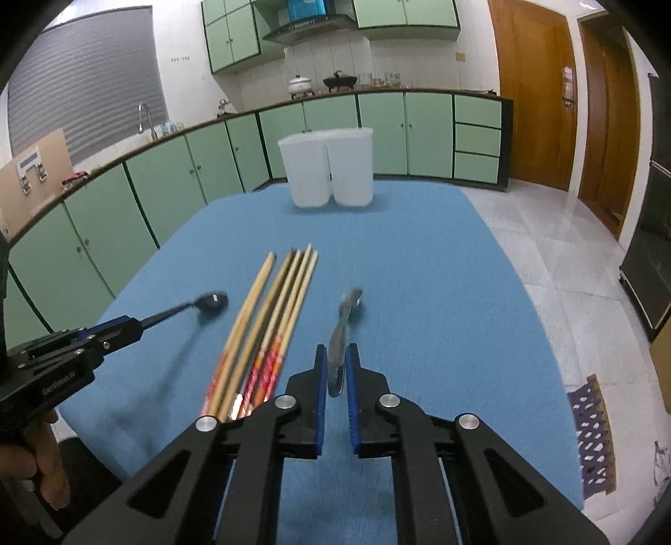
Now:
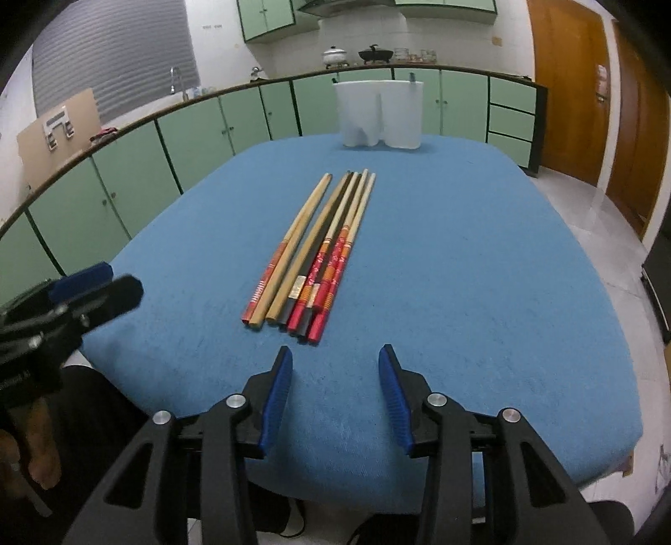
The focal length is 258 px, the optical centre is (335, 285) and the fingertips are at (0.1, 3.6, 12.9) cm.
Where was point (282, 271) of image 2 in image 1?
[224, 386]
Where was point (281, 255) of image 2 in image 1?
[222, 368]
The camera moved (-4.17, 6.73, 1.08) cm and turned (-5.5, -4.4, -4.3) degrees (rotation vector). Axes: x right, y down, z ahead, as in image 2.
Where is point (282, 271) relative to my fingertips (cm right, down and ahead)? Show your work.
Match in image 1: (224, 386)
Lens distortion: too large to triangulate
Depth by eye: about 18.3 cm
Right of the camera = (x - centre x) * depth / focal length = (282 - 335) * 18.3 / 258 = -3.8 cm
Down from the camera = (y - centre y) * depth / focal length = (271 - 285) * 18.3 / 258 = -1.0 cm
From the fingertips = (right, down, depth) - fingertips = (-3.8, -1.0, 18.3) - (0.1, 3.6, 12.9) = (-3.9, -4.6, 5.4) cm
Between the fingers? no
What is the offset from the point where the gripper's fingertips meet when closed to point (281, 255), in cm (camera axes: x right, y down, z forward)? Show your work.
Match in image 1: (222, 368)
Lens distortion: too large to triangulate
Depth by eye: about 19.5 cm
Right of the camera = (x - centre x) * depth / focal length = (281 - 335) * 19.5 / 258 = -4.1 cm
Down from the camera = (y - centre y) * depth / focal length = (255 - 285) * 19.5 / 258 = -2.3 cm
From the fingertips = (right, down, depth) - fingertips = (-4.1, -2.3, 19.5) - (0.1, 3.6, 12.9) = (-4.2, -5.9, 6.6) cm
Between the fingers? no
